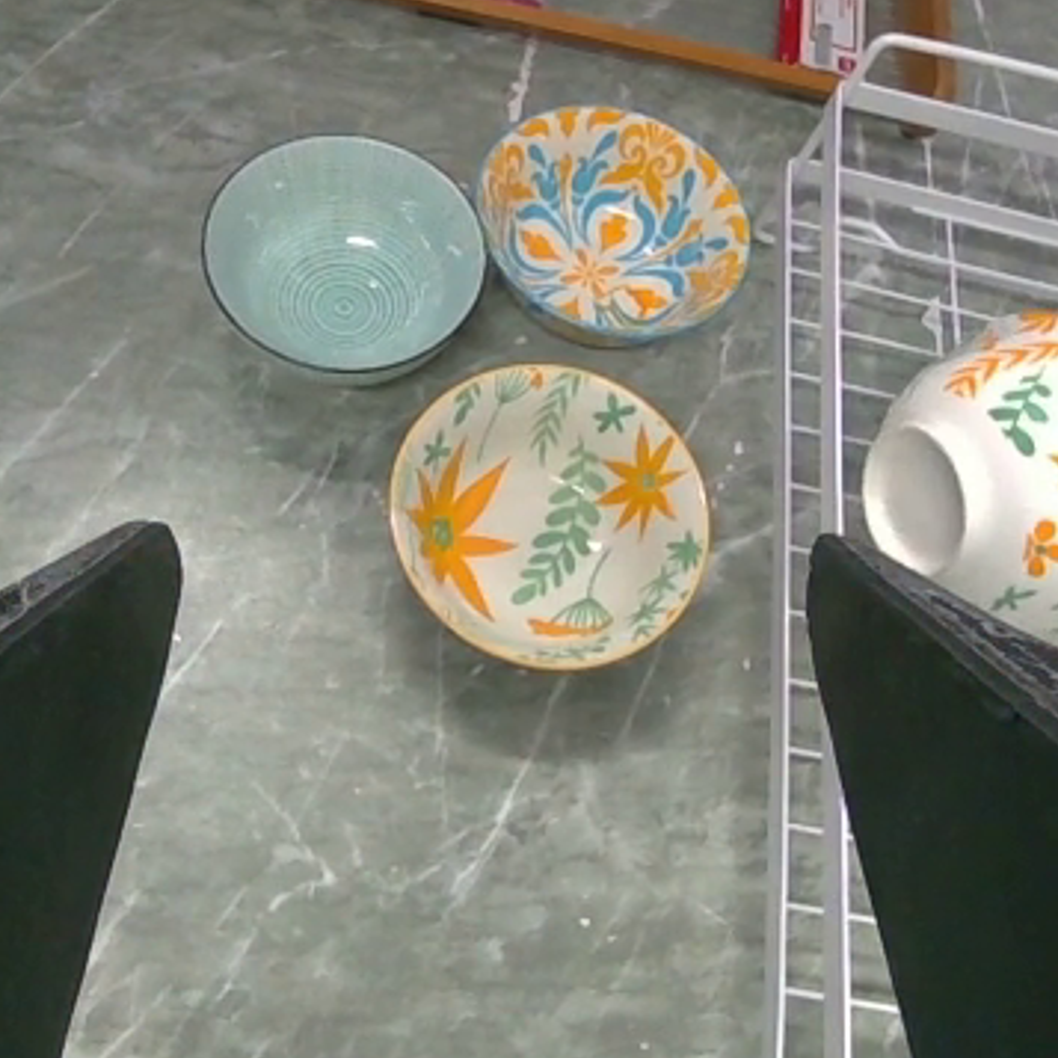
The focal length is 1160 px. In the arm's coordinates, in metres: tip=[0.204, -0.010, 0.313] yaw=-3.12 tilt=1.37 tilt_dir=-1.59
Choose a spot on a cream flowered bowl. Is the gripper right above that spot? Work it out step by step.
Cream flowered bowl: at (549, 517)
Going straight down, the gripper lands at: (346, 853)
Offset right in the image ≈ 0.073 m
Offset up in the image ≈ 0.131 m
Image right, in the arm's axes = (cos(yaw), sin(yaw)) = (cos(-3.12), sin(-3.12)) = (-1.000, -0.022)
Image up, in the arm's axes = (-sin(yaw), cos(yaw)) = (0.022, -1.000)
Move = offset right × image right + offset up × image up = 0.073 × (-1.000, -0.022) + 0.131 × (0.022, -1.000) = (-0.070, -0.133) m
Goal = tip + move = (0.204, -0.010) + (-0.070, -0.133) = (0.134, -0.143) m
Length of the move = √((-0.070)² + (-0.133)²) = 0.150 m
Lined up (within 0.02 m)? 0.150 ≥ 0.02, so no
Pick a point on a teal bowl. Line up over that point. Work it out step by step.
Teal bowl: at (345, 256)
Going straight down, the gripper lands at: (346, 853)
Offset right in the image ≈ -0.020 m
Offset up in the image ≈ 0.232 m
Image right, in the arm's axes = (cos(yaw), sin(yaw)) = (cos(-3.12), sin(-3.12)) = (-1.000, -0.022)
Image up, in the arm's axes = (-sin(yaw), cos(yaw)) = (0.022, -1.000)
Move = offset right × image right + offset up × image up = -0.020 × (-1.000, -0.022) + 0.232 × (0.022, -1.000) = (0.025, -0.232) m
Goal = tip + move = (0.204, -0.010) + (0.025, -0.232) = (0.229, -0.242) m
Length of the move = √(0.025² + (-0.232)²) = 0.233 m
Lined up before moving (within 0.02 m)? 0.233 ≥ 0.02, so no
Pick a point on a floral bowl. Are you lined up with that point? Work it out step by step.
Floral bowl: at (614, 226)
Going straight down, the gripper lands at: (346, 853)
Offset right in the image ≈ 0.104 m
Offset up in the image ≈ 0.280 m
Image right, in the arm's axes = (cos(yaw), sin(yaw)) = (cos(-3.12), sin(-3.12)) = (-1.000, -0.022)
Image up, in the arm's axes = (-sin(yaw), cos(yaw)) = (0.022, -1.000)
Move = offset right × image right + offset up × image up = 0.104 × (-1.000, -0.022) + 0.280 × (0.022, -1.000) = (-0.098, -0.282) m
Goal = tip + move = (0.204, -0.010) + (-0.098, -0.282) = (0.106, -0.292) m
Length of the move = √((-0.098)² + (-0.282)²) = 0.299 m
Lined up (within 0.02 m)? 0.299 ≥ 0.02, so no
